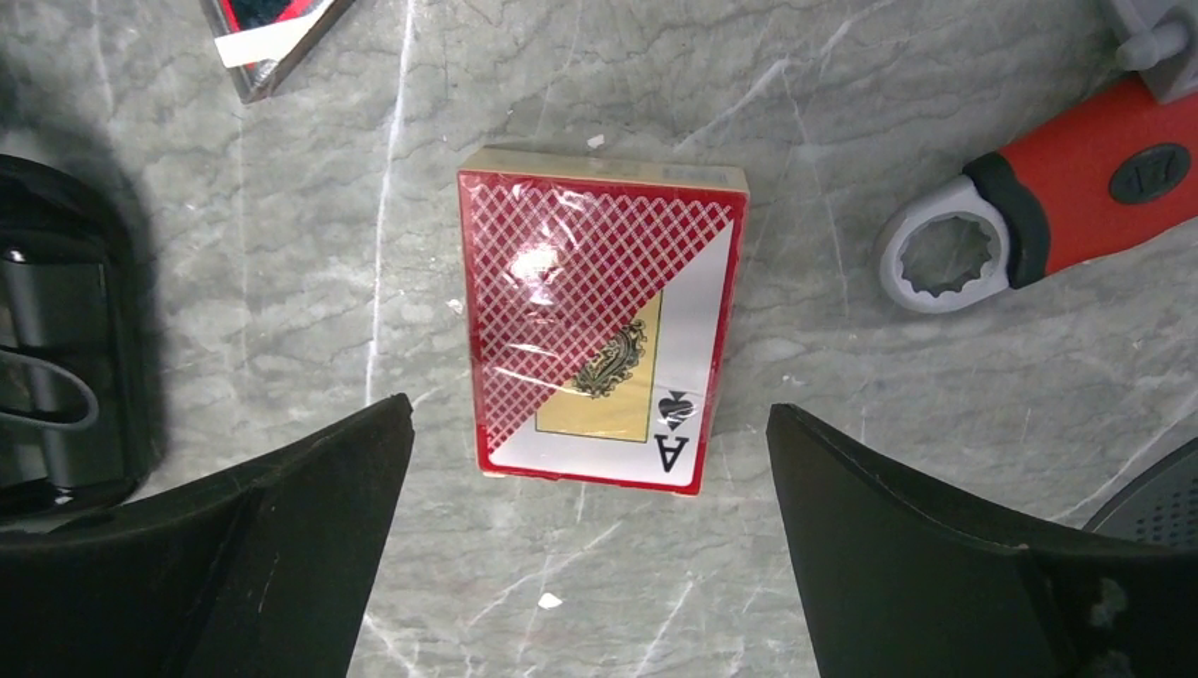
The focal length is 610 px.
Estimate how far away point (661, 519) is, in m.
0.215
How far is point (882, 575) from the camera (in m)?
0.086
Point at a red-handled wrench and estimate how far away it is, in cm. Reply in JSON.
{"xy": [1032, 226], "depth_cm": 13.4}
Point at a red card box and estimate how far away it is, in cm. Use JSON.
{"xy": [601, 318], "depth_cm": 15.1}
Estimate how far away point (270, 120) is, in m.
0.155
